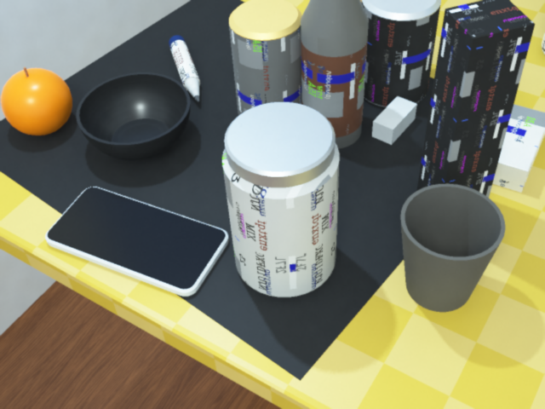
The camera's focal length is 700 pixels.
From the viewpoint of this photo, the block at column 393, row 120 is 26.4 in away.
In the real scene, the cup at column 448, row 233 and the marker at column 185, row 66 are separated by 13.8 in, point to point.
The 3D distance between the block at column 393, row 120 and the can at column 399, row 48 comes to 2.7 in.
